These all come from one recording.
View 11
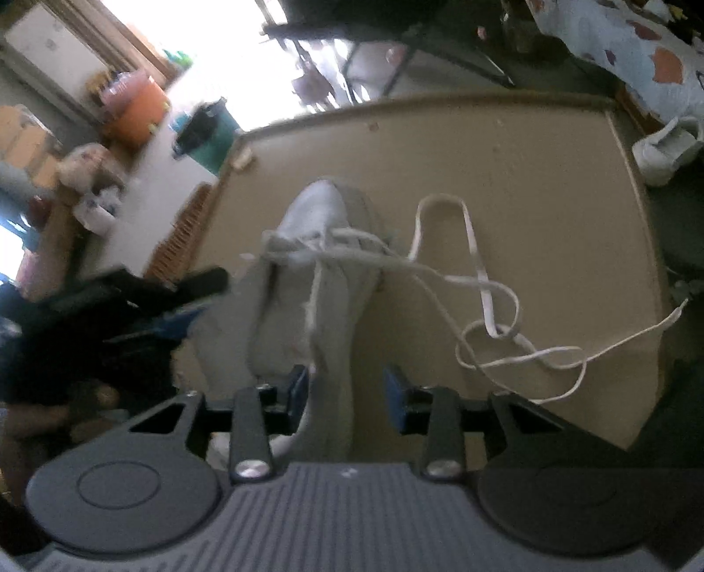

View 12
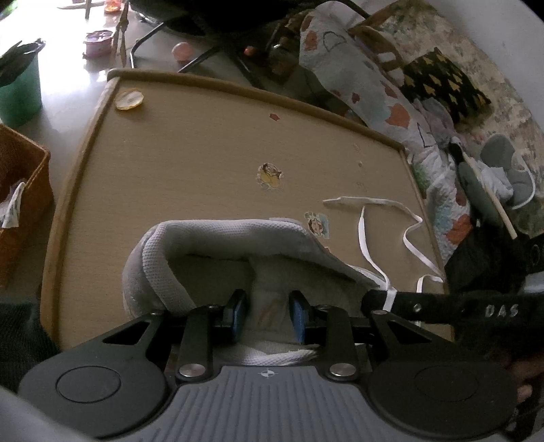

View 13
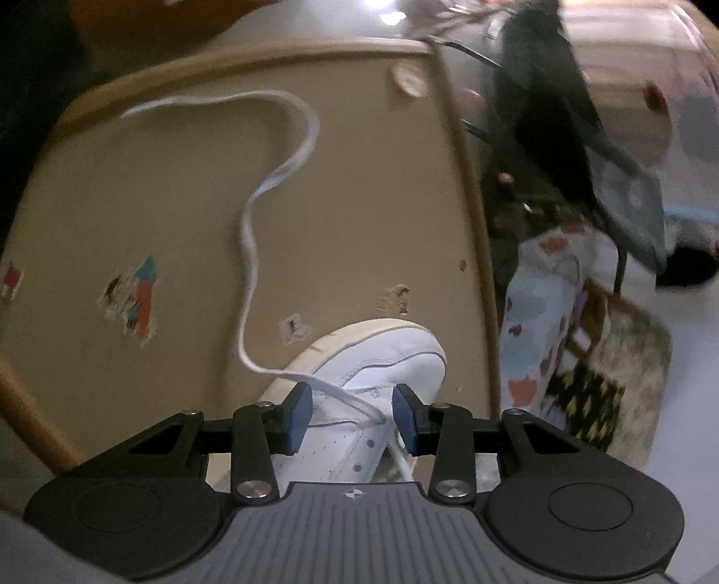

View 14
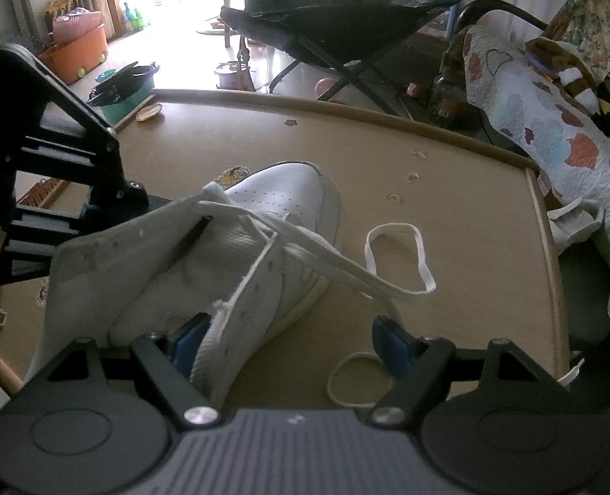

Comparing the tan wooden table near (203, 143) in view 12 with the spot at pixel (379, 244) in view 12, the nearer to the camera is the tan wooden table near (203, 143) in view 12.
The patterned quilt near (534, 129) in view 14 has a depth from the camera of 635 millimetres.
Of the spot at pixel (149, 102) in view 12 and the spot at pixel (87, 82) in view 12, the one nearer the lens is the spot at pixel (149, 102) in view 12.
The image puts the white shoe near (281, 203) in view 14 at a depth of 181 millimetres.
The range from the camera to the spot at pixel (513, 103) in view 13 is 600 millimetres.
